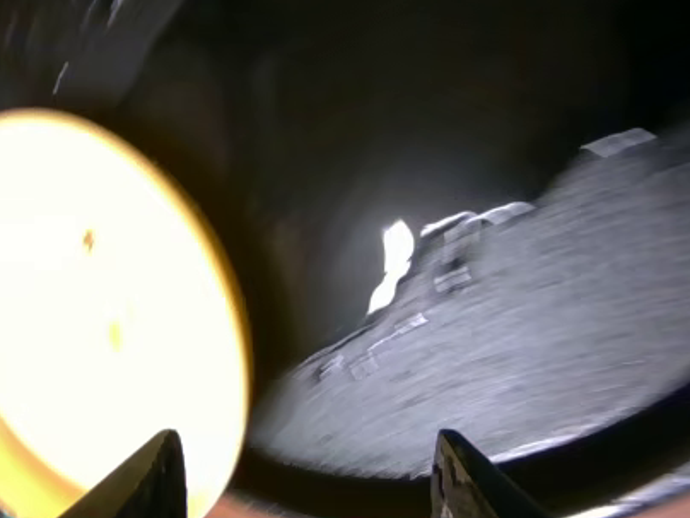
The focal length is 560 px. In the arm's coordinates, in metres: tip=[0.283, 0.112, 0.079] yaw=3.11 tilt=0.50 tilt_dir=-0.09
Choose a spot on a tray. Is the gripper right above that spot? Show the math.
Tray: at (581, 311)
Where the gripper would land: (443, 294)
Error right in the picture ≈ 0.037 m
Error up in the picture ≈ 0.004 m
Picture right, in the arm's axes = (cos(yaw), sin(yaw)) = (cos(3.11), sin(3.11)) = (-1.000, 0.032)
Picture up, in the arm's axes = (-sin(yaw), cos(yaw)) = (-0.032, -1.000)
Move = error right · picture right + error up · picture up = 0.037 · (-1.000, 0.032) + 0.004 · (-0.032, -1.000) = (-0.037, -0.003) m
Target = tip + move = (0.283, 0.112) + (-0.037, -0.003) = (0.246, 0.109) m
Length of the move = √((-0.037)² + (-0.003)²) = 0.037 m
Lined up (within 0.02 m)? 0.037 ≥ 0.02, so no
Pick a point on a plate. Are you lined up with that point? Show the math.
Plate: at (67, 311)
Where the gripper would land: (443, 294)
Error right in the picture ≈ -0.165 m
Error up in the picture ≈ -0.044 m
Picture right, in the arm's axes = (cos(yaw), sin(yaw)) = (cos(3.11), sin(3.11)) = (-1.000, 0.032)
Picture up, in the arm's axes = (-sin(yaw), cos(yaw)) = (-0.032, -1.000)
Move = error right · picture right + error up · picture up = -0.165 · (-1.000, 0.032) + (-0.044) · (-0.032, -1.000) = (0.166, 0.039) m
Target = tip + move = (0.283, 0.112) + (0.166, 0.039) = (0.449, 0.151) m
Length of the move = √(0.166² + 0.039²) = 0.171 m
Lined up (within 0.02 m)? 0.171 ≥ 0.02, so no
